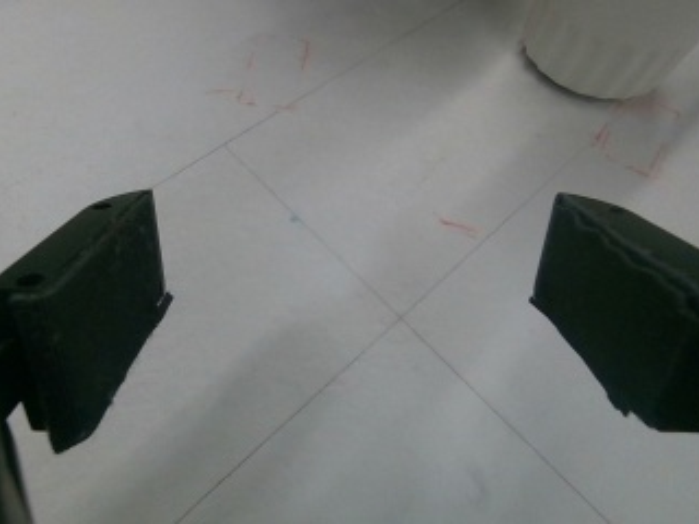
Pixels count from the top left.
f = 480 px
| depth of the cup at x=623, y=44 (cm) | 17.9 |
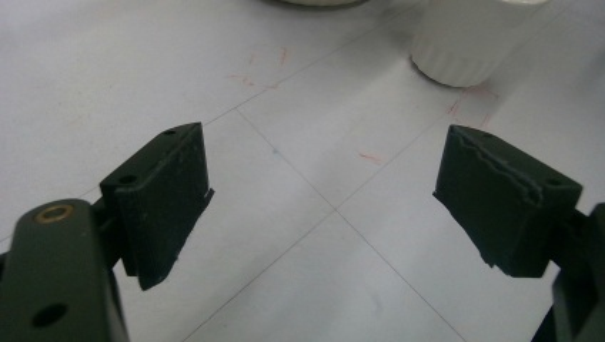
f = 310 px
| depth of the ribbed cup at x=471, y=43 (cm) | 19.1 |
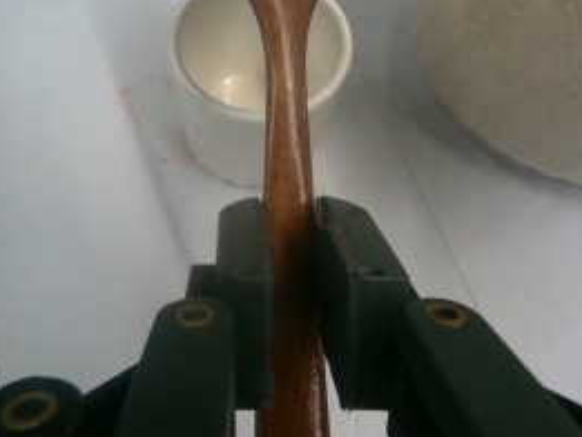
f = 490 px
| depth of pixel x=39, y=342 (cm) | 19.3 |
